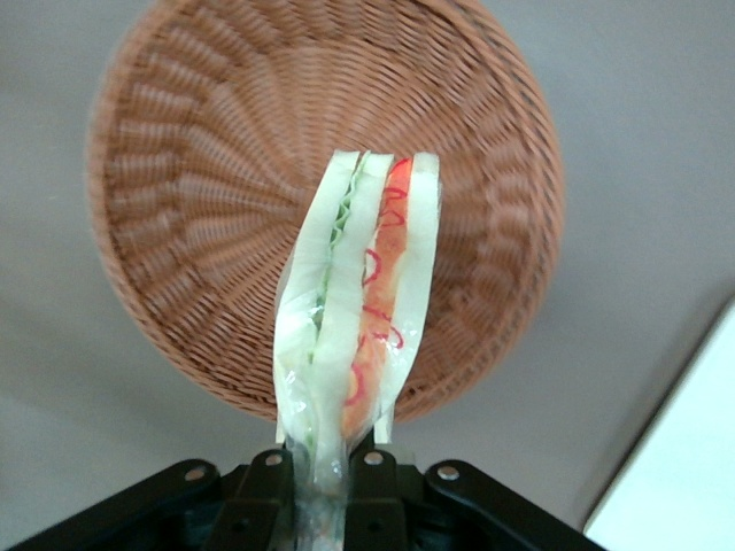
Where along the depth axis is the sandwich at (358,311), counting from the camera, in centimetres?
The depth is 14.1 centimetres.

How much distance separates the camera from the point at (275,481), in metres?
0.107 metres.

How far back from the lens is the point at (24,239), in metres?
It's roughly 0.363 metres from the lens.

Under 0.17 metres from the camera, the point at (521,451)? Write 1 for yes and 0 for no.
0

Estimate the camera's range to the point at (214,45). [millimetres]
Maybe 270 millimetres.

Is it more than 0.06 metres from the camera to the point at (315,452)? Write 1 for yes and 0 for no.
1

